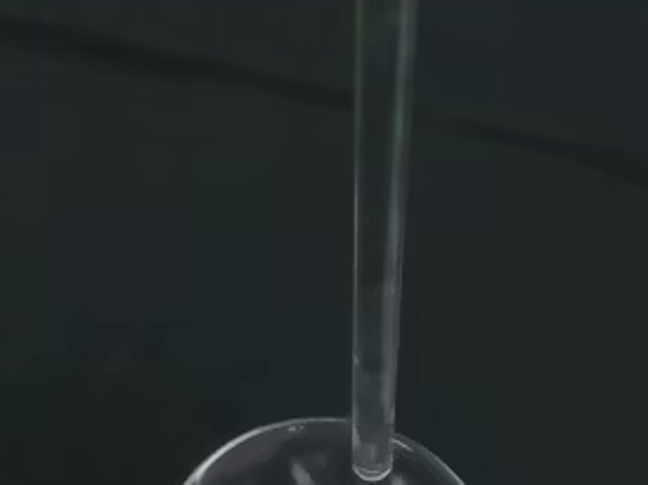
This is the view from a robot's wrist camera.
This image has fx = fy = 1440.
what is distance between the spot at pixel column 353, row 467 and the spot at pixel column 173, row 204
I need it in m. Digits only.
0.206

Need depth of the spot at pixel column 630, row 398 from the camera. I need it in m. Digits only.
0.454

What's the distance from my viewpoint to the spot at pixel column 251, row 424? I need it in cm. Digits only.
44.4

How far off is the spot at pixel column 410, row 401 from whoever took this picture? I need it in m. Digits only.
0.452

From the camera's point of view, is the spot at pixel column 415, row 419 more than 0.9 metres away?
No

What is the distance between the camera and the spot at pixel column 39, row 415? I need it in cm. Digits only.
44.6

